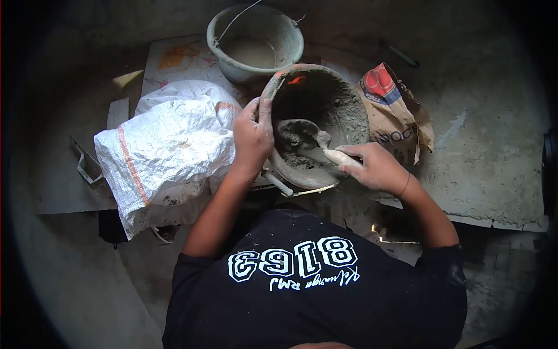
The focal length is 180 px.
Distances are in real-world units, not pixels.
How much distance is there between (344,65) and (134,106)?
2.543 ft

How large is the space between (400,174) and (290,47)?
411mm

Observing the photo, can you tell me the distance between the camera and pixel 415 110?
0.50m

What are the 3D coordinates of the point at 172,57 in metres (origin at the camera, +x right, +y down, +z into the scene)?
(-0.344, -0.370, 0.396)

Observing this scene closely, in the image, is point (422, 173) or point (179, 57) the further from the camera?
point (422, 173)

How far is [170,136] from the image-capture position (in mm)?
286

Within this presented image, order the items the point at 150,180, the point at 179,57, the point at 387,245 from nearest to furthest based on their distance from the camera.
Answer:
the point at 150,180 → the point at 179,57 → the point at 387,245

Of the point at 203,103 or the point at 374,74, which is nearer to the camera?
the point at 203,103

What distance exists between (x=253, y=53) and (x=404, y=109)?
475mm

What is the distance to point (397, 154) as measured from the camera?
0.75m

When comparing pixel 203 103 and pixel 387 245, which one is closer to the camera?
pixel 203 103

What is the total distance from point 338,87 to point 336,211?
1.40m

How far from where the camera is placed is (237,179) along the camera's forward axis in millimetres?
308

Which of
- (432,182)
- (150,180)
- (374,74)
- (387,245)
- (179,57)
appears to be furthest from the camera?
(387,245)

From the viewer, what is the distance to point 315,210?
1.60 m

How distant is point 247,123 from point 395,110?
0.43 meters

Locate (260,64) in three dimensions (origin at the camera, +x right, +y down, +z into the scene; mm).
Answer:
(-64, -324, 457)

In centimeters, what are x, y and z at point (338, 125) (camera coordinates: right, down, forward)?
(16.7, -14.2, 49.5)

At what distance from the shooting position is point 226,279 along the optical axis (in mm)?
222

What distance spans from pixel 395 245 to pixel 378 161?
2.00 meters

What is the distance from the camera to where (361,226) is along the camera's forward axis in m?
1.80

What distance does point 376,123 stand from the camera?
51.0cm

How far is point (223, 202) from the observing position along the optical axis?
31.0 cm
